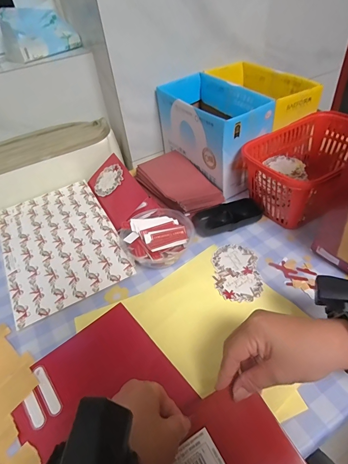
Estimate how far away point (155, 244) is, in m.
0.469
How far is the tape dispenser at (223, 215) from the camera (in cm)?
51.8
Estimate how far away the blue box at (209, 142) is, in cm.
60.2
